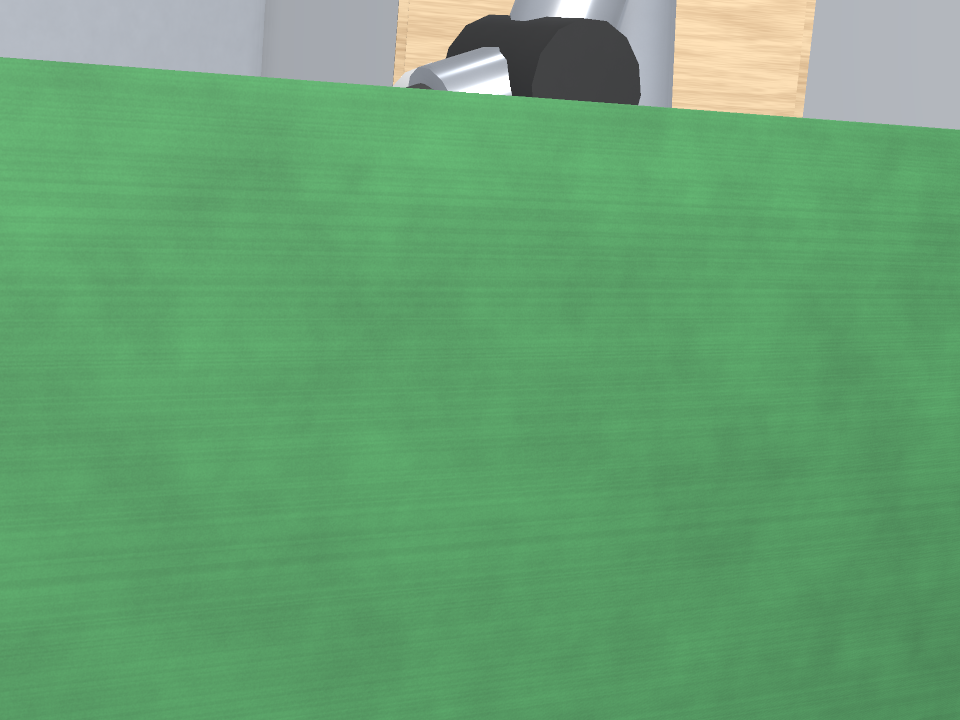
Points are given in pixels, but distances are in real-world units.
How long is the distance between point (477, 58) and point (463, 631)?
36.3cm

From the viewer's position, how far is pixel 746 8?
1.387 m

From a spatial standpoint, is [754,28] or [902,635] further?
[754,28]

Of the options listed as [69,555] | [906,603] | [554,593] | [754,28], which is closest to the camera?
[69,555]

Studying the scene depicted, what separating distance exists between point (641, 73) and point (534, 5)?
98mm

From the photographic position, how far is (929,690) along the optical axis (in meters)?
0.834

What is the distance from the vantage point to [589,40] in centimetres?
91.2

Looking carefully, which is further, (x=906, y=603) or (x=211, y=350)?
(x=906, y=603)

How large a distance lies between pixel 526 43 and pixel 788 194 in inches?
9.31

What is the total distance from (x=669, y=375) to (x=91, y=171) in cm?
26.7

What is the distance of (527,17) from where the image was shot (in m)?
0.936

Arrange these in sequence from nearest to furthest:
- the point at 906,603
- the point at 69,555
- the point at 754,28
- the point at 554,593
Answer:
the point at 69,555
the point at 554,593
the point at 906,603
the point at 754,28

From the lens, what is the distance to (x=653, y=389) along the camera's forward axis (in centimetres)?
70.9

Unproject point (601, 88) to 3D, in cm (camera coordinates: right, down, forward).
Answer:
(6.8, -15.1, 92.4)

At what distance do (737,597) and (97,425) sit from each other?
0.316 meters

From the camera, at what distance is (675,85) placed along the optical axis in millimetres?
1395

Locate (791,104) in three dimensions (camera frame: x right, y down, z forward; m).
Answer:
(0.263, -0.216, 1.403)

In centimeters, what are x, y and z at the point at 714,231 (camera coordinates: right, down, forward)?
(10.0, -5.5, 70.9)

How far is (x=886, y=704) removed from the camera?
820 millimetres

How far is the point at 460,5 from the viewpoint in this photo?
1.374 metres

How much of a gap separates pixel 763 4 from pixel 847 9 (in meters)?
3.364

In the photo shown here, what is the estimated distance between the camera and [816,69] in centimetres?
465.8
